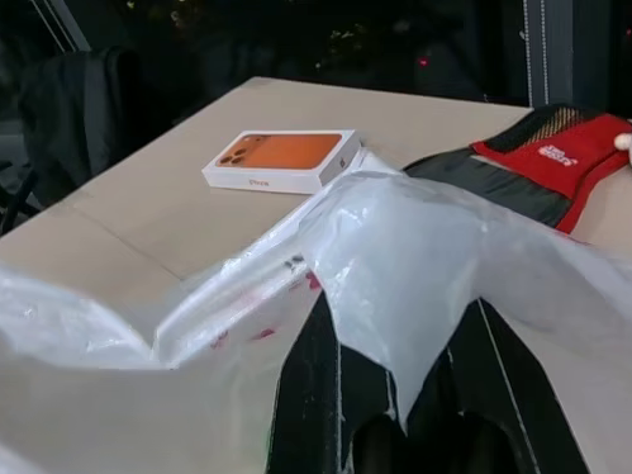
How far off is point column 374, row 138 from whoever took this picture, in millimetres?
The camera is 588 millimetres from point column 374, row 138.

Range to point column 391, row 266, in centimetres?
About 7.3 centimetres from the camera.

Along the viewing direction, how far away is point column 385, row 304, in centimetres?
Roughly 6.9 centimetres from the viewpoint.

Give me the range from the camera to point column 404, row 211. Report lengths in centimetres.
Looks like 7.9 centimetres.

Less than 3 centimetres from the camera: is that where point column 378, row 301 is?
no

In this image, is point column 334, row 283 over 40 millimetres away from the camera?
yes

